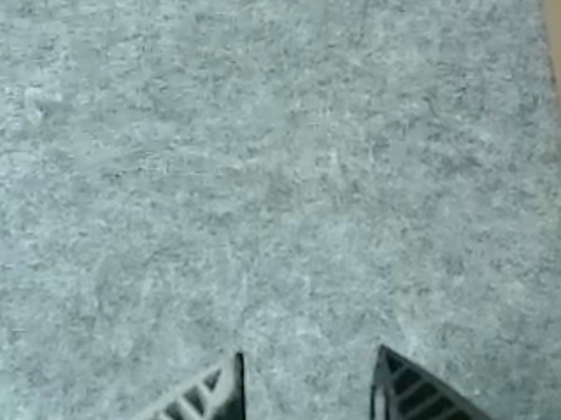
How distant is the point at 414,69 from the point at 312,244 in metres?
0.074

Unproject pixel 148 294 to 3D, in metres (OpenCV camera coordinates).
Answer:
(-0.035, 0.023, 0.212)

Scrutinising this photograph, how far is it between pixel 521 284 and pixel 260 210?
7.4 centimetres

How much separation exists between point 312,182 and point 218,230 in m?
0.030

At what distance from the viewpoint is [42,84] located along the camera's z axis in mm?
257

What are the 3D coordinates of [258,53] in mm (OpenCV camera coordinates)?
(-7, -50, 257)

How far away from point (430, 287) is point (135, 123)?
0.103m

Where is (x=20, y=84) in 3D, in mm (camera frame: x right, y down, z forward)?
(-82, -39, 258)

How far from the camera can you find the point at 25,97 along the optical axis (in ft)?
0.836

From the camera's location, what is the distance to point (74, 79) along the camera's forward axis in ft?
0.844

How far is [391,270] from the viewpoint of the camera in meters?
0.209

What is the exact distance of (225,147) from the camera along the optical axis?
0.237 m

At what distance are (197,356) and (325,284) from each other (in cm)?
3.8

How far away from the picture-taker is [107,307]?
21.1 centimetres

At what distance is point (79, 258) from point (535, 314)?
0.404 ft

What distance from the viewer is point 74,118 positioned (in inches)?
9.77

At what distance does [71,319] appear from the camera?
0.209 m

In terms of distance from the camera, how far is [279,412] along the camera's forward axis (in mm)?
190
